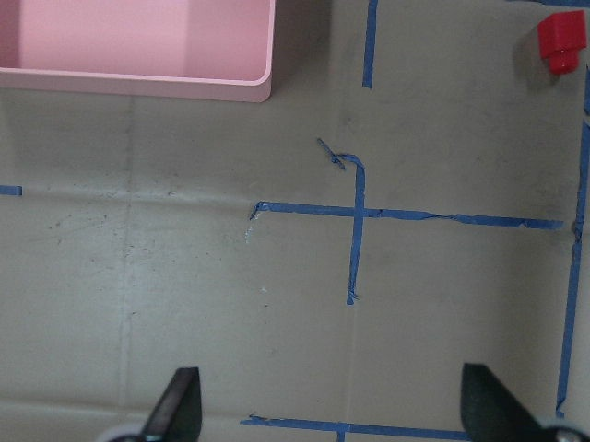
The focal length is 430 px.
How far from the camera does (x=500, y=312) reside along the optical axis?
0.471 meters

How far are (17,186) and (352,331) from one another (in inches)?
16.01

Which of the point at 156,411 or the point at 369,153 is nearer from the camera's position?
the point at 156,411

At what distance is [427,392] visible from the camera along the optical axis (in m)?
0.476

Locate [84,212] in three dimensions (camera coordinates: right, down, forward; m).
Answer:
(-0.236, -0.010, 0.476)

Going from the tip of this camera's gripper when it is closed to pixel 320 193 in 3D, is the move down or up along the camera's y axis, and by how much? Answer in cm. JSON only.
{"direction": "up", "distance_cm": 8.7}

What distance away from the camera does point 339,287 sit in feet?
1.554

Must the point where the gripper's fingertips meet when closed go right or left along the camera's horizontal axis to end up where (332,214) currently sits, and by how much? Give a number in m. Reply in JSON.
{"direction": "right", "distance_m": 0.027}

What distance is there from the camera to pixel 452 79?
46.2 cm

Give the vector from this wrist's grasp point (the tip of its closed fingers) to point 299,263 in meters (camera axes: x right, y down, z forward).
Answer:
(-0.009, -0.010, 0.313)

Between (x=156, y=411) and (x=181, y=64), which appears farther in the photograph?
(x=181, y=64)

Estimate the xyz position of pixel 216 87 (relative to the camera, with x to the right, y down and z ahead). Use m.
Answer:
(-0.074, -0.123, 0.394)

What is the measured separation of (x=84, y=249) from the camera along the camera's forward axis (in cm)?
47.7

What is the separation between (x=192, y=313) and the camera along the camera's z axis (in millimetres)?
478

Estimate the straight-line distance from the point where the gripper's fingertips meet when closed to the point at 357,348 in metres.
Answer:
0.332

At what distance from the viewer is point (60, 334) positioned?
482 mm

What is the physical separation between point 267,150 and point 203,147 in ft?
0.232

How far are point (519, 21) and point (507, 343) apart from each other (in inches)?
13.81

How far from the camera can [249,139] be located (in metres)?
0.469

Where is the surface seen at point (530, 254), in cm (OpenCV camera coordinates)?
(25.5, 3.7, 46.8)

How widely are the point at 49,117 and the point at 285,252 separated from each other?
300 millimetres

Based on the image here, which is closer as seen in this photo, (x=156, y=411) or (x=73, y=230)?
(x=156, y=411)

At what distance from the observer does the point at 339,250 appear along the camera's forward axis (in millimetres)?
472

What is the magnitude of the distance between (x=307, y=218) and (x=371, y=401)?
0.217 m

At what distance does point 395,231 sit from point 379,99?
14.4 cm
